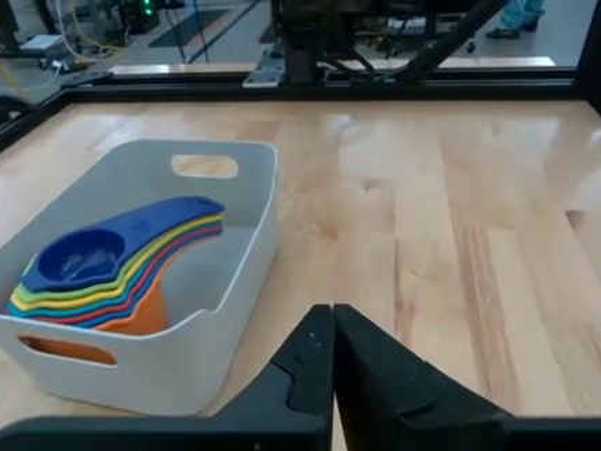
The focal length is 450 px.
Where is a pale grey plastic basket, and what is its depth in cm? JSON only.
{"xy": [164, 379], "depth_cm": 22.1}
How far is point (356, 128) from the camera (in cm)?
53.2
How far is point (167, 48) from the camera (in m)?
4.08
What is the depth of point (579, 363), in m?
0.26
